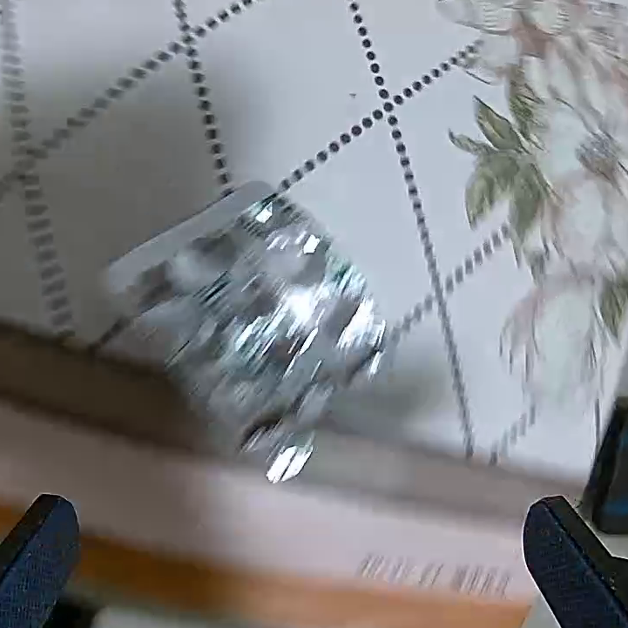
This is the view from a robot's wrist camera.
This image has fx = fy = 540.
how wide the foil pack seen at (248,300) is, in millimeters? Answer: 59 millimeters, roughly.
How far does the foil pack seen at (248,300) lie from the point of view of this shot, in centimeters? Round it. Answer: Looks like 14 centimeters.
